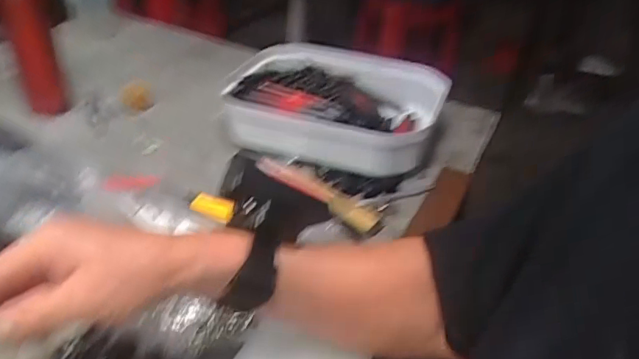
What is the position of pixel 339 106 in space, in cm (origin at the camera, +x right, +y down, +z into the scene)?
(2.7, -9.6, 64.8)

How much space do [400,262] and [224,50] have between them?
0.800m

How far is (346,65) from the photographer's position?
2.430 ft

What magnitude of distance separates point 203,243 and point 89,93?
570 millimetres

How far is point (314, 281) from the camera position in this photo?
319 millimetres

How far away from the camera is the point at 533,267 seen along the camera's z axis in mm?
253

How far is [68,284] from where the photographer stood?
0.854 ft

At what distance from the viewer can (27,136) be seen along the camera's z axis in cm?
62.6

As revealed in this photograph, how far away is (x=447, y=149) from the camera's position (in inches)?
25.84

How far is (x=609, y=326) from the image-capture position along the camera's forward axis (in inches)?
9.14

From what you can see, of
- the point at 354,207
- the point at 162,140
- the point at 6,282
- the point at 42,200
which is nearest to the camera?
the point at 6,282

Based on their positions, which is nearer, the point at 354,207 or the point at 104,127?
the point at 354,207

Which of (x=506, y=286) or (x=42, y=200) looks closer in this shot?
(x=506, y=286)

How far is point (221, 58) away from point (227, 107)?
503 millimetres

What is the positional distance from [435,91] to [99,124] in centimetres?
49.6

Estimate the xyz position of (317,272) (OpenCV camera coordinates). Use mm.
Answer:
(-1, 60, 319)

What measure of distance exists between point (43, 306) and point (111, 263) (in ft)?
0.135

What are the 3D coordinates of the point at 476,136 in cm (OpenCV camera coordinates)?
(21.9, -6.0, 68.8)

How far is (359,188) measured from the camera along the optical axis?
56.1 cm

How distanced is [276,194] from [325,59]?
18.46 inches

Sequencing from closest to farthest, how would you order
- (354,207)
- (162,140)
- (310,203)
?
1. (310,203)
2. (354,207)
3. (162,140)

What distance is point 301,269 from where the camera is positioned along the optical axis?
1.031 ft

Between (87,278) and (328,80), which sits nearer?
(87,278)
